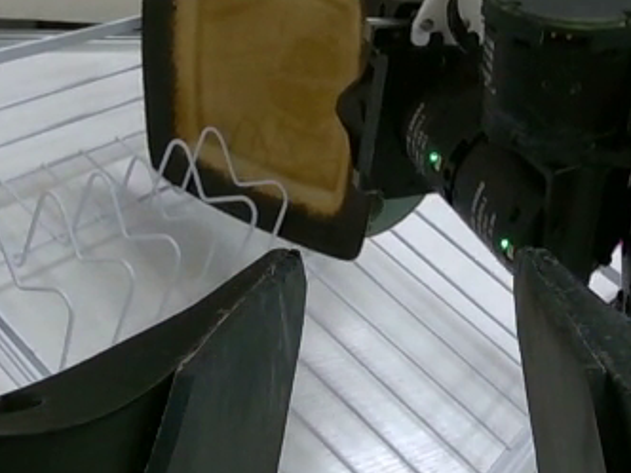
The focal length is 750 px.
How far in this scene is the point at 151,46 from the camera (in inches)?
20.49

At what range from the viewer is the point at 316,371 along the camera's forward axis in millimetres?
511

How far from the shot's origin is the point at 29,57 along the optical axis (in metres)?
0.658

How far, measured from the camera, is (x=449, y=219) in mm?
644

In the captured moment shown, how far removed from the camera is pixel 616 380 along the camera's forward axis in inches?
2.99

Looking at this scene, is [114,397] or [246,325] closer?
[114,397]

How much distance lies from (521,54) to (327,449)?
314 mm

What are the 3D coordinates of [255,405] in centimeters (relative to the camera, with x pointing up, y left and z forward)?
(-2.5, 0.9, 11.6)

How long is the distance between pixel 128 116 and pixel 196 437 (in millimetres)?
578

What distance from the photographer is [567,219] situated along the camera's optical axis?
0.851 ft

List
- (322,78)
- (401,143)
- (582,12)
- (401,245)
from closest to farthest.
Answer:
(582,12), (401,143), (322,78), (401,245)

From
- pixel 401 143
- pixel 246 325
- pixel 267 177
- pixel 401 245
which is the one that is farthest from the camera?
pixel 401 245

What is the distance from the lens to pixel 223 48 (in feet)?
1.597

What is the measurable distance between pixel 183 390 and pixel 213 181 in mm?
451

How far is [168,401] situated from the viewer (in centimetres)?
8.3

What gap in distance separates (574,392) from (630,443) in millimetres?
24

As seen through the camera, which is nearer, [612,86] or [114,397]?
[114,397]

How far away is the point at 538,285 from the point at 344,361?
41.0cm

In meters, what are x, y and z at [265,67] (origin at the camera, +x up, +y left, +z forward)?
(0.106, 0.031, 0.470)

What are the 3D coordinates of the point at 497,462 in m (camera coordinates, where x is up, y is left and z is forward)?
(-0.150, -0.120, 0.491)

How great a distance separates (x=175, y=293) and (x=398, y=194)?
21.8cm

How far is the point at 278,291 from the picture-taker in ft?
0.430

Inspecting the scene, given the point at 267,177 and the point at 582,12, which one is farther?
the point at 267,177
